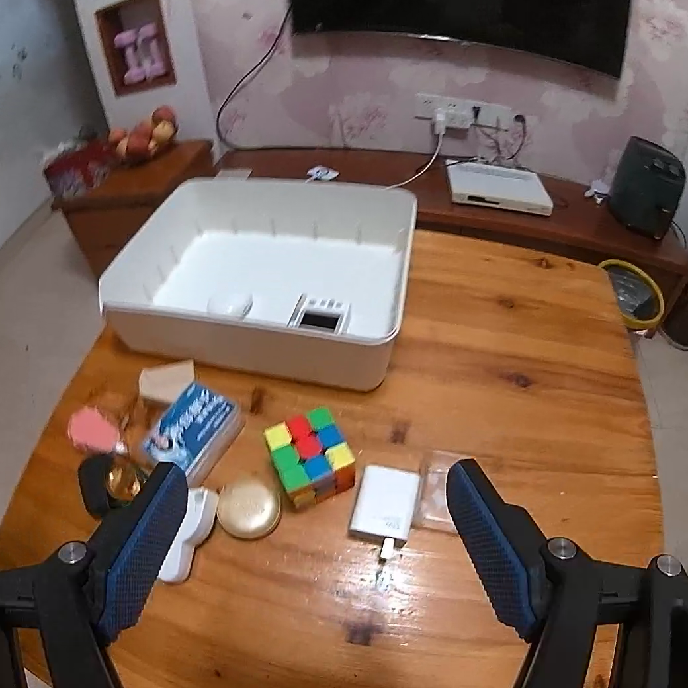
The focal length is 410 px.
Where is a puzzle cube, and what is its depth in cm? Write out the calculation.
Location: (313, 462)
Edge pixels: (277, 472), (345, 441)
Size in the image = √((345 − 277)² + (472 − 441)²) = 75 px
Actual size ≈ 5.2 cm
Distance from the camera = focal length × actual size ÷ size in the image = 410 × 5.2 ÷ 75 = 28.4 cm
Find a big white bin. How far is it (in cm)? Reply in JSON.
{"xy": [354, 219], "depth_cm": 47.9}
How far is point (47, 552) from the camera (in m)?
0.281
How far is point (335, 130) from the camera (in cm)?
125.8
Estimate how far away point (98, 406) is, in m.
0.376
